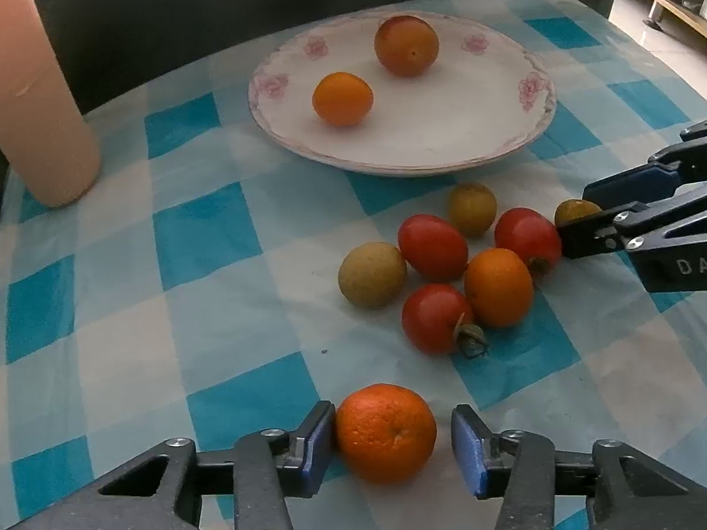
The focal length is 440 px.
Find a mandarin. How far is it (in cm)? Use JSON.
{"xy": [386, 433], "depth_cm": 13.6}
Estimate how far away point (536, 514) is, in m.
0.066
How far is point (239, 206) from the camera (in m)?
0.218
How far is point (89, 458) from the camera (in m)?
0.151
